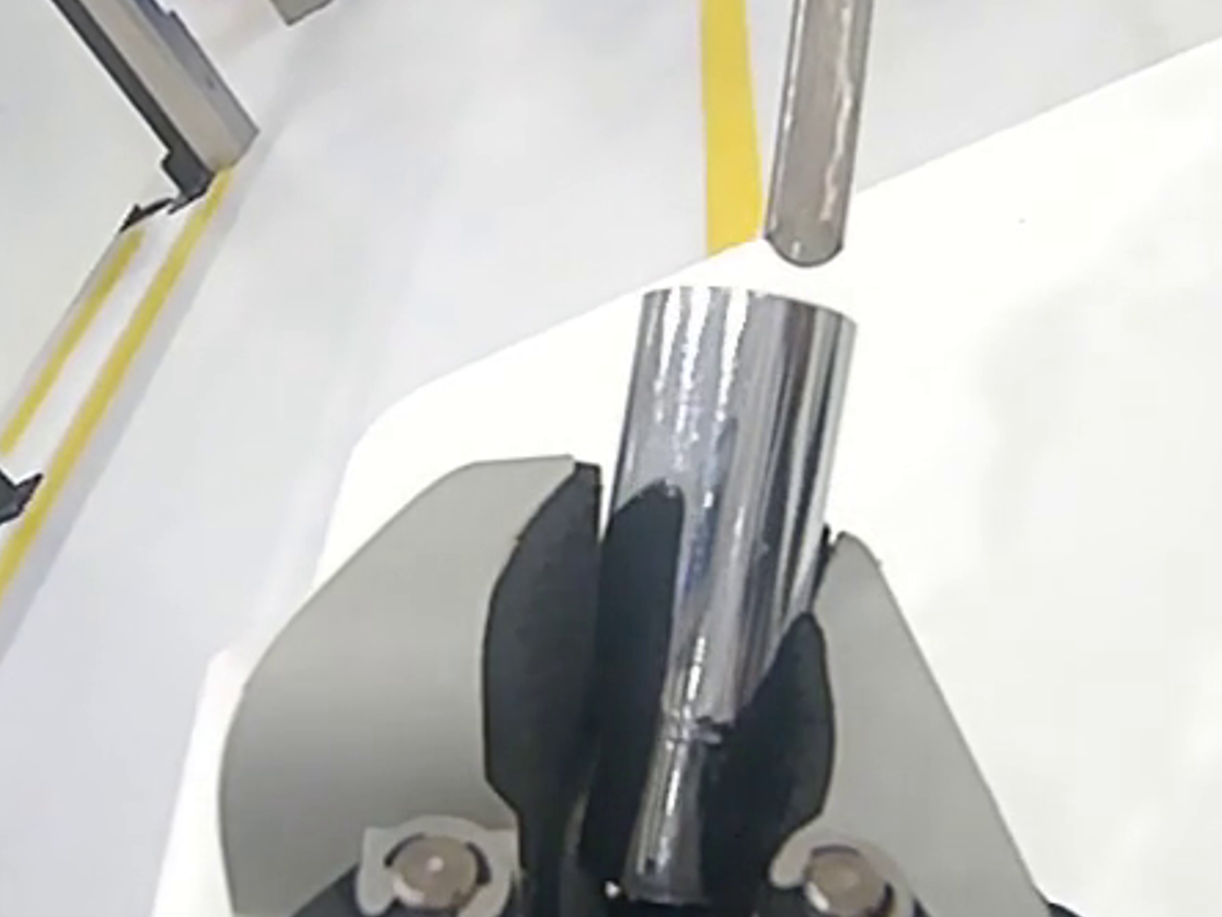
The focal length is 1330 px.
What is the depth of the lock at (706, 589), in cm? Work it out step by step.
Real size: about 5.1 cm
Opposite edges: (659, 903), (751, 293)
Size in the image = sqrt((751 - 659)^2 + (903 - 293)^2) = 617 px
Distance = focal length * real size / size in the image = 1330 * 5.1 / 617 = 11.0 cm
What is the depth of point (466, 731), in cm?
9.1
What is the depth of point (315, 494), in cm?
217.2
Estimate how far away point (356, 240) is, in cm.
293.4
